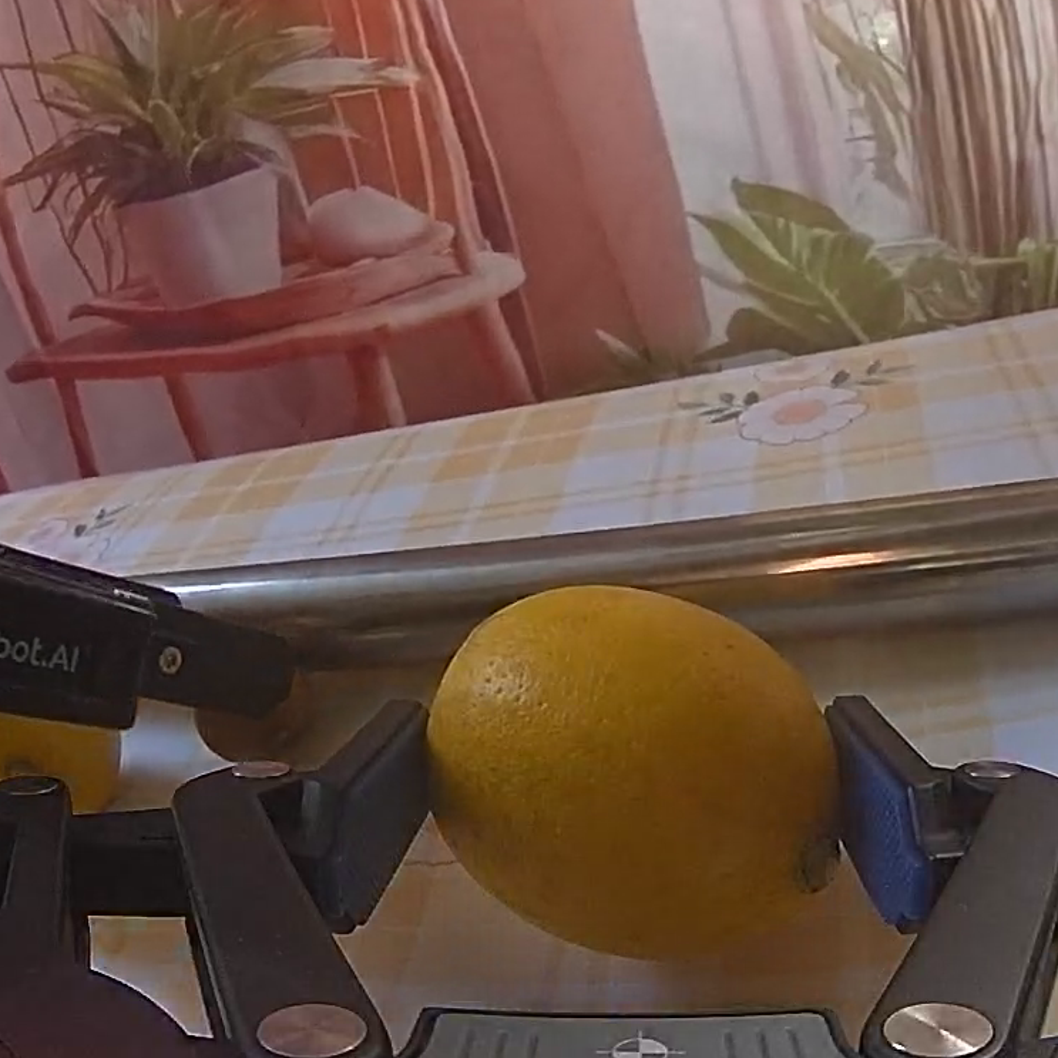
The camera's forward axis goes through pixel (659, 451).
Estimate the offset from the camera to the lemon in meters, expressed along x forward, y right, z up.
(0.120, 0.001, -0.034)
